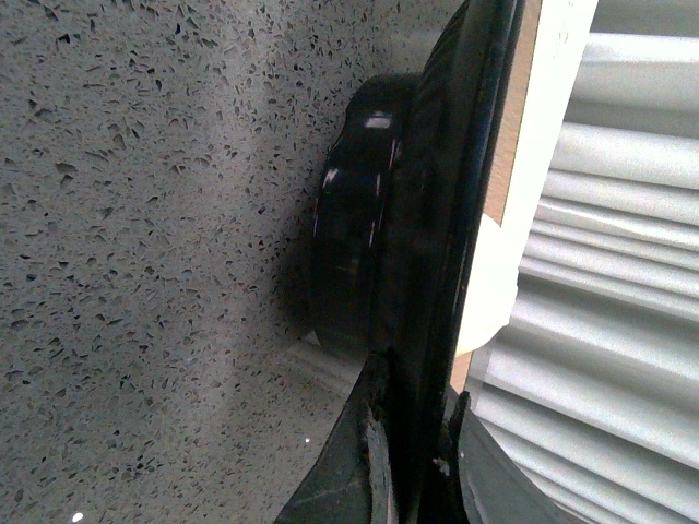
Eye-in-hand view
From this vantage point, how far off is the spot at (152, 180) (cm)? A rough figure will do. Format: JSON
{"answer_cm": 10}

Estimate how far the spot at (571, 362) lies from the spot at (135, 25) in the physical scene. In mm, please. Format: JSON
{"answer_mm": 687}

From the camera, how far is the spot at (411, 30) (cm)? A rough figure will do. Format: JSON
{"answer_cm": 19}

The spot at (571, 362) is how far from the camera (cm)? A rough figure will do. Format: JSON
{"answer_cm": 64}

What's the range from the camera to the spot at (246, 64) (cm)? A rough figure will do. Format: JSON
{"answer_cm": 12}

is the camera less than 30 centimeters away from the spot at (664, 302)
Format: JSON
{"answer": false}

